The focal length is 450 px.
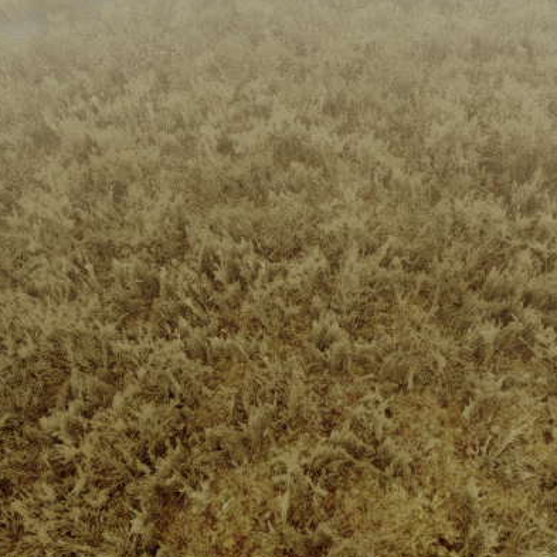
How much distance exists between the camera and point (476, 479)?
2.77 meters

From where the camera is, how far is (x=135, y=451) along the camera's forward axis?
295 centimetres

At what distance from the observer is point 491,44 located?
5.70m

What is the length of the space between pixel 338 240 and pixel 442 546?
2.32 metres

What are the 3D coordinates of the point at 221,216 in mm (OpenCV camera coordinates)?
(-482, -540, 3934)

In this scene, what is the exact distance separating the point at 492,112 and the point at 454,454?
3.72 meters

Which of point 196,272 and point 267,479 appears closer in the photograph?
point 267,479

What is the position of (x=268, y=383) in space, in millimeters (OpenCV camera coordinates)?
(-60, 698, 3039)

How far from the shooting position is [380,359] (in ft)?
11.1

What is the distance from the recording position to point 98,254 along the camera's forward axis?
446 centimetres

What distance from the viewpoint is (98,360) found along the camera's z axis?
3575 mm

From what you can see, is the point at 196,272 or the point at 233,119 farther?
the point at 233,119

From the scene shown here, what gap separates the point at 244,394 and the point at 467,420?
1.50m

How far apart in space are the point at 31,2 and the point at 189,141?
5.13 metres

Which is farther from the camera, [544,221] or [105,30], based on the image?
[105,30]

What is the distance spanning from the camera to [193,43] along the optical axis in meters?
6.24

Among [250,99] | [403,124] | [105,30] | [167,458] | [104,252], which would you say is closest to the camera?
[167,458]

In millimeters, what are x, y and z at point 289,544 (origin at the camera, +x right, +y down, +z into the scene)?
(67, 1452, 2498)

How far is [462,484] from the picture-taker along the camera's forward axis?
2760 mm

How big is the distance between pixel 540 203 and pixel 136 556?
409 centimetres

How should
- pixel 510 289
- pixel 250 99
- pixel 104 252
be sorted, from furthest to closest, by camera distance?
pixel 250 99 > pixel 104 252 > pixel 510 289

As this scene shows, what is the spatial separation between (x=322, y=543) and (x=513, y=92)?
464cm

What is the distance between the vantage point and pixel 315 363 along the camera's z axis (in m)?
3.23
